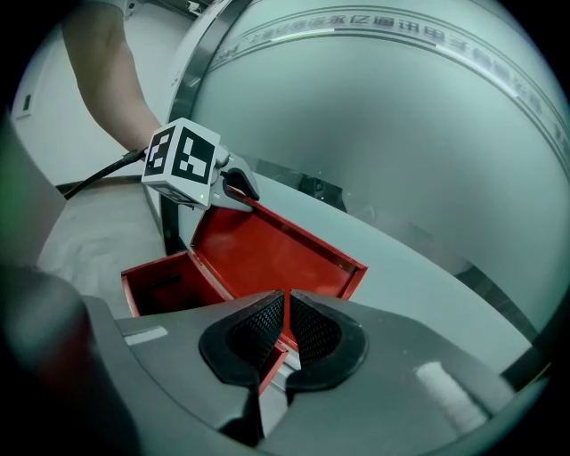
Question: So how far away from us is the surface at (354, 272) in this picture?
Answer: 19.7 centimetres

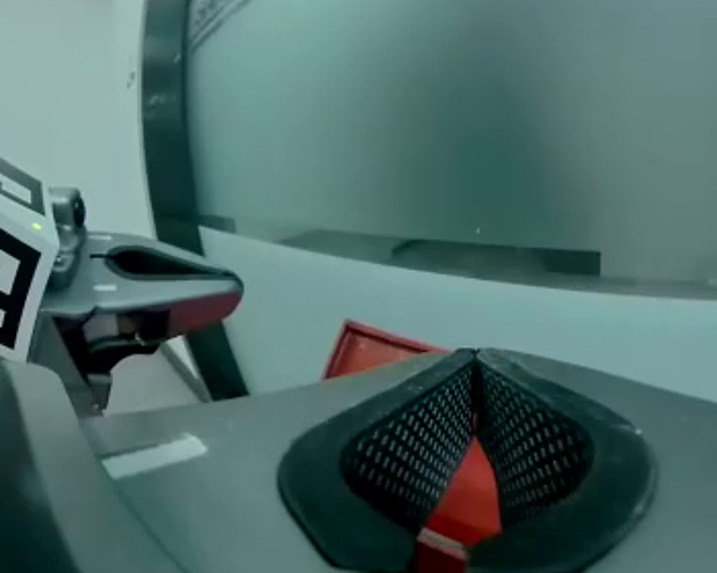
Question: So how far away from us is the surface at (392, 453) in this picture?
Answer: 8.3 centimetres

